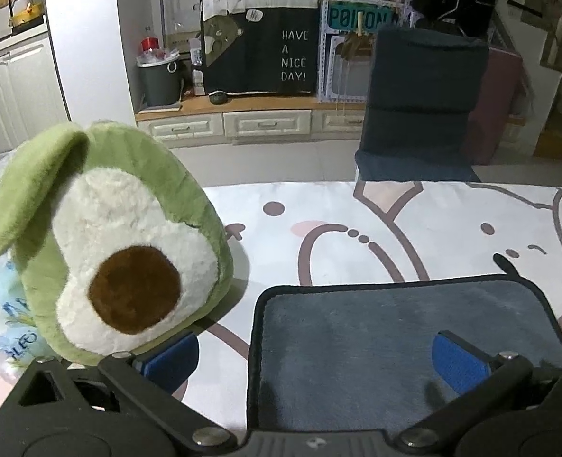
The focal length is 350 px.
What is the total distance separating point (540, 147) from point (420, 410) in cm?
257.3

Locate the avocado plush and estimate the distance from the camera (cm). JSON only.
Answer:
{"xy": [103, 247], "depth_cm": 22.3}

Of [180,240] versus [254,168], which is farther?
[254,168]

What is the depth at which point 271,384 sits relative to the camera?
242 millimetres

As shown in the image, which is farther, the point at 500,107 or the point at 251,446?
the point at 500,107

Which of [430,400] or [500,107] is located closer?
[430,400]

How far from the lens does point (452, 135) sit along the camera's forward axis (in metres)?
1.07

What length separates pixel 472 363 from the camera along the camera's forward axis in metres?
0.10

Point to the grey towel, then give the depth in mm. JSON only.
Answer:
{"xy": [392, 337], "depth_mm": 272}

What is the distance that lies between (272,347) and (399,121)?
94.0 centimetres

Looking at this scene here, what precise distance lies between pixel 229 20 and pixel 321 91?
631 mm

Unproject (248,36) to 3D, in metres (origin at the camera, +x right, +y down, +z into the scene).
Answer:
(-0.188, -0.994, 1.646)

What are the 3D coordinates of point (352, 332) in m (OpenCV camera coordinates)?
(0.057, 0.085, 0.275)

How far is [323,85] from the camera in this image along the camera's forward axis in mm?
1779

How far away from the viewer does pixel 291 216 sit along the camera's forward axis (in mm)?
393

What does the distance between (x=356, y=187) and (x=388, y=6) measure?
5.200 ft

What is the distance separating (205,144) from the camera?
77.45 inches

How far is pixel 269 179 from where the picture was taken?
172.7 cm

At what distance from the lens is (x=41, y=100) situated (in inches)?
65.67
